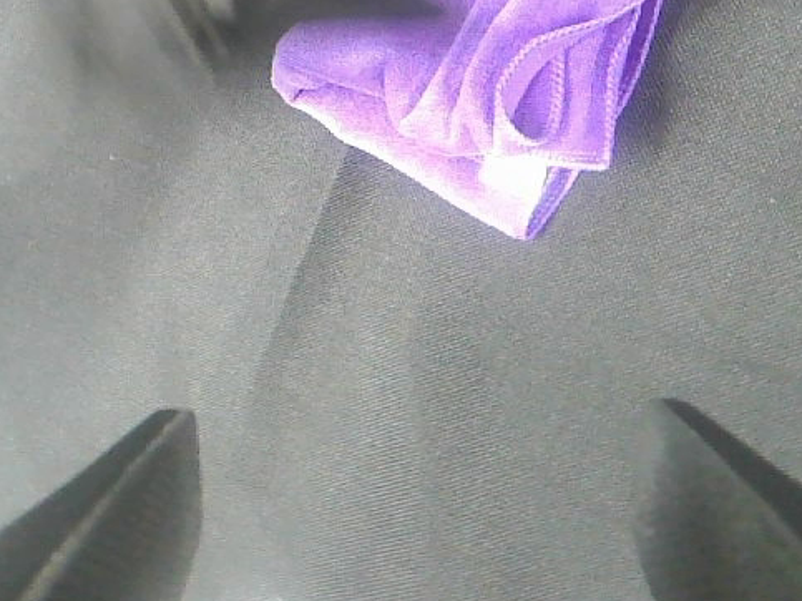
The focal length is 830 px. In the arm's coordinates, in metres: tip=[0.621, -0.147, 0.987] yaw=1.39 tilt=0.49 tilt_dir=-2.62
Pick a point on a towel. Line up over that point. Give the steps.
Towel: at (495, 47)
Where the gripper would land: (580, 327)
Error right in the image ≈ -0.026 m
Error up in the image ≈ 0.106 m
Image right, in the arm's axes = (cos(yaw), sin(yaw)) = (cos(1.39), sin(1.39)) = (0.180, 0.984)
Image up, in the arm's axes = (-sin(yaw), cos(yaw)) = (-0.984, 0.180)
Move = error right × image right + error up × image up = -0.026 × (0.180, 0.984) + 0.106 × (-0.984, 0.180) = (-0.109, -0.007) m
Goal = tip + move = (0.621, -0.147) + (-0.109, -0.007) = (0.512, -0.154) m
Length of the move = √((-0.109)² + (-0.007)²) = 0.109 m
Lined up before the move (within 0.02 m)? 0.109 ≥ 0.02, so no
